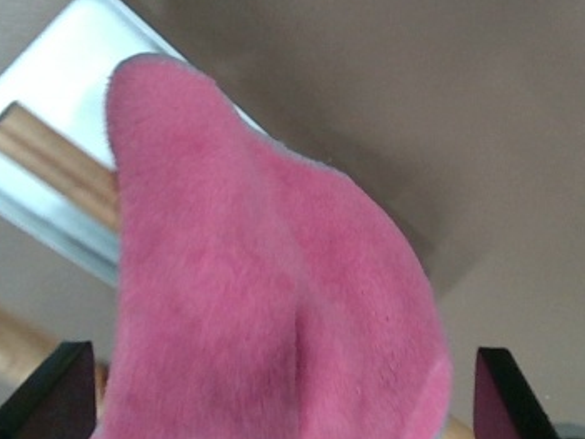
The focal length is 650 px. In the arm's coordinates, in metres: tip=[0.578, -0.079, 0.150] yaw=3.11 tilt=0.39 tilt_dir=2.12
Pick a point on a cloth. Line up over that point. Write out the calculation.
Cloth: pixel (264, 302)
Spot straight below the gripper: (265, 293)
Error right in the image ≈ 0.000 m
Error up in the image ≈ -0.003 m
Image right, in the arm's axes = (cos(yaw), sin(yaw)) = (cos(3.11), sin(3.11)) = (-1.000, 0.032)
Image up, in the arm's axes = (-sin(yaw), cos(yaw)) = (-0.032, -1.000)
Move = error right × image right + error up × image up = 0.000 × (-1.000, 0.032) + (-0.003) × (-0.032, -1.000) = (0.000, 0.003) m
Goal = tip + move = (0.578, -0.079) + (0.000, 0.003) = (0.578, -0.076) m
Length of the move = √(0.000² + 0.003²) = 0.003 m
Lined up before the move (within 0.02 m)? 0.003 < 0.02, so yes
